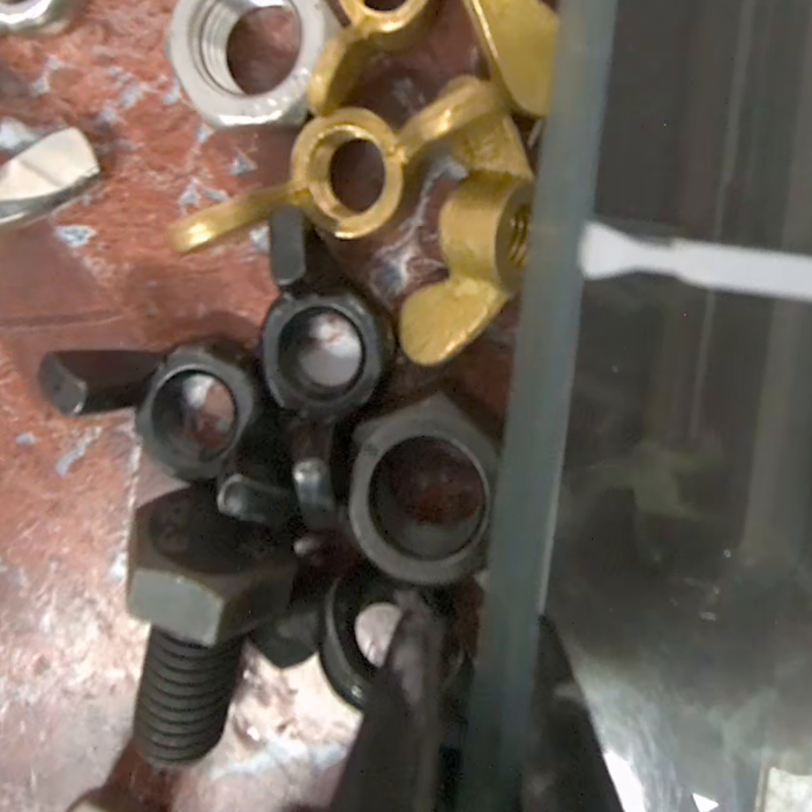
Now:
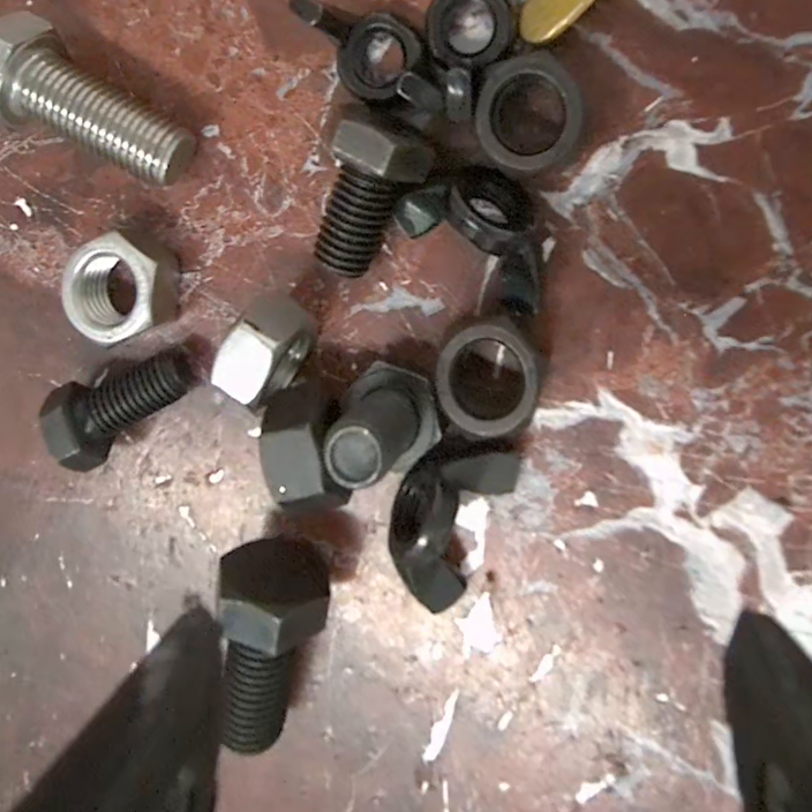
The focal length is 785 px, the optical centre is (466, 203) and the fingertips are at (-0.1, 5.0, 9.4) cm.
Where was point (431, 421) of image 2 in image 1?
out of view
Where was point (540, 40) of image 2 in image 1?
[432, 363]
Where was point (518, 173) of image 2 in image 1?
[420, 585]
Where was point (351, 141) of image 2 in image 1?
[157, 602]
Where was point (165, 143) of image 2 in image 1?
out of view
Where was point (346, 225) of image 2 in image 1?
[170, 702]
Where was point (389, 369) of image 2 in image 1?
out of view
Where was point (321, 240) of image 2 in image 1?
[139, 717]
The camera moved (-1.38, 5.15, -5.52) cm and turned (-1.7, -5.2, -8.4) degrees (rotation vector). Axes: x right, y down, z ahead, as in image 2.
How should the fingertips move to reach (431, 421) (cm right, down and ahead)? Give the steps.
Same point in image 1: out of view, so can't triangulate
Estimated depth ≈ 17.2 cm
Right of the camera ≈ -0.8 cm
Down from the camera ≈ 4.5 cm
From the fingertips = (right, down, depth) − fingertips = (-0.8, 4.5, 17.2) − (-0.1, 5.0, 9.4) = (-0.7, -0.5, 7.8) cm
Between the fingers? no
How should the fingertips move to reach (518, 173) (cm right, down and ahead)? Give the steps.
Same point in image 1: (420, 585)
Lens distortion: small
Without the rotation = (420, 585) rotated by (1.7, 5.2, 8.4) degrees = (439, 550)
Disparity in y = 550 − 173 = 377 px
Pixels from centre = 550 − 203 = 347 px
Depth = (focal length × move down − pixels from centre × move ahead) ÷ disparity = (785 × 5.15 − 347 × (-5.52)) ÷ 377 = (4042.75 − (-1915.44)) ÷ 377 = 5958.19 ÷ 377 = 15.8 cm
Right of the camera = (x − centre x) × depth ÷ focal length = (518 − 466) × 15.8 ÷ 785 = 1.0 cm
Down from the camera = (y − centre y) × depth ÷ focal length = (173 − 203) × 15.8 ÷ 785 = -0.6 cm
From the fingertips = (right, down, depth) − fingertips = (1.0, -0.6, 15.8) − (-0.1, 5.0, 9.4) = (1.1, -5.6, 6.4) cm
Between the fingers? no
